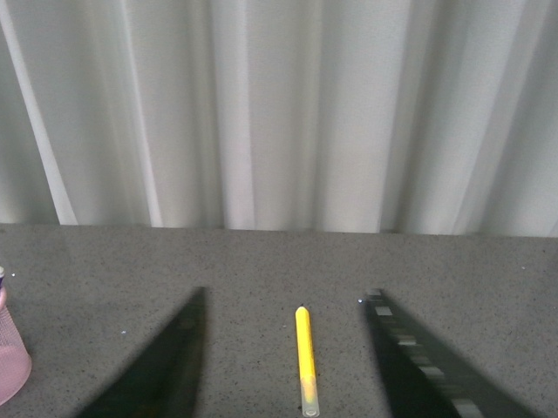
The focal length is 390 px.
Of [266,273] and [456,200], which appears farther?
[456,200]

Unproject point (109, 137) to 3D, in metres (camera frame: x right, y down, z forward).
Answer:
(-0.263, -0.111, 0.585)

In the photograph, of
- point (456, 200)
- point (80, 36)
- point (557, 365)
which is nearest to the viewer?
point (557, 365)

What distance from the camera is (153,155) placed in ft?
1.81

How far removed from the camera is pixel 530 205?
24.66 inches

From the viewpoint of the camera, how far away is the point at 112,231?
0.61 m

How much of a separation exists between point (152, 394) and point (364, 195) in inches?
22.13

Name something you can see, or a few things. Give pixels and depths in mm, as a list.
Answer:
- yellow marker (305, 357): 389 mm

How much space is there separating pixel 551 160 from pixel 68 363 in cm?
67.9

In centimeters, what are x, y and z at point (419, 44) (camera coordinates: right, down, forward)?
(18.2, -21.4, 52.1)

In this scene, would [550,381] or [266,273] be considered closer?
[550,381]

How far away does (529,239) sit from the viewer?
24.44 inches

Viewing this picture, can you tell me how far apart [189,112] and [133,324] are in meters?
0.30

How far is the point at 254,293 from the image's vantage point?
48.9cm

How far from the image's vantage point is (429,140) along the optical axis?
1.940 ft

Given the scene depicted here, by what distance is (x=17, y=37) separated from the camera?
465 millimetres

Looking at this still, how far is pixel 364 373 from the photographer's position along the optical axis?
1.267 feet

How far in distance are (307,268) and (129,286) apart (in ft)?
0.78
